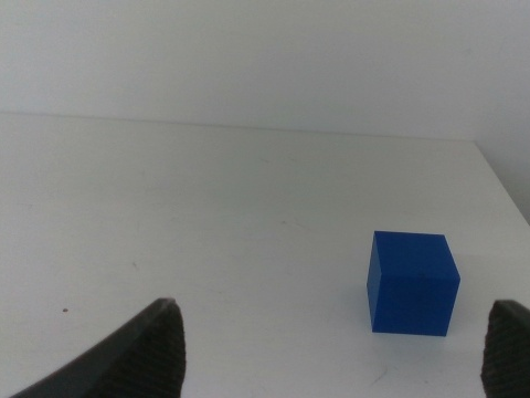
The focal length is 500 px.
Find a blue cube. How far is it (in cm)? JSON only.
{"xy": [413, 274], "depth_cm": 31.7}
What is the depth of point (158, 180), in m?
0.506
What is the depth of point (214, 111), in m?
0.644
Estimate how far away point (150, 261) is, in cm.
39.3
